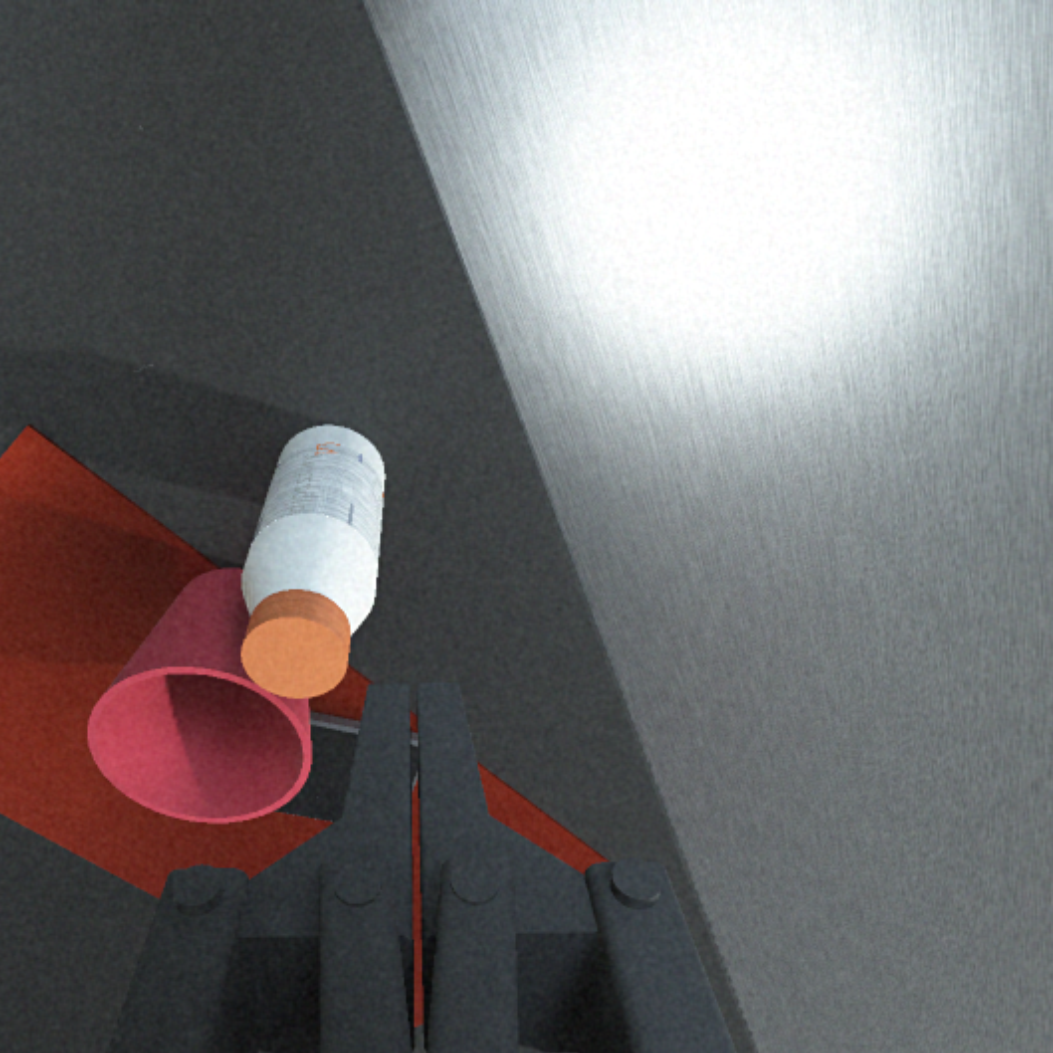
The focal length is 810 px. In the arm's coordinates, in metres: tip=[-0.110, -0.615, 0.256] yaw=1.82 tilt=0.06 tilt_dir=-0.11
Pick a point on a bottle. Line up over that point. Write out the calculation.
Bottle: at (313, 562)
Going straight down, the gripper lands at: (419, 299)
Offset right in the picture ≈ -0.031 m
Offset up in the picture ≈ -0.053 m
Picture right, in the arm's axes = (cos(yaw), sin(yaw)) = (cos(1.82), sin(1.82)) = (-0.247, 0.969)
Picture up, in the arm's axes = (-sin(yaw), cos(yaw)) = (-0.969, -0.247)
Move = offset right × picture right + offset up × picture up = -0.031 × (-0.247, 0.969) + (-0.053) × (-0.969, -0.247) = (0.059, -0.017) m
New position = tip + move = (-0.110, -0.615) + (0.059, -0.017) = (-0.051, -0.632) m
Distance to move = √(0.059² + (-0.017)²) = 0.061 m
Lined up already (within 0.02 m)? 0.061 ≥ 0.02, so no
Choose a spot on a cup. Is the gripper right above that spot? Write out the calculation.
Cup: at (200, 719)
Going straight down, the gripper lands at: (419, 299)
Offset right in the picture ≈ -0.095 m
Offset up in the picture ≈ -0.169 m
Picture right, in the arm's axes = (cos(yaw), sin(yaw)) = (cos(1.82), sin(1.82)) = (-0.247, 0.969)
Picture up, in the arm's axes = (-sin(yaw), cos(yaw)) = (-0.969, -0.247)
Move = offset right × picture right + offset up × picture up = -0.095 × (-0.247, 0.969) + (-0.169) × (-0.969, -0.247) = (0.187, -0.050) m
New position = tip + move = (-0.110, -0.615) + (0.187, -0.050) = (0.077, -0.665) m
Distance to move = √(0.187² + (-0.050)²) = 0.194 m
Lined up (within 0.02 m)? 0.194 ≥ 0.02, so no
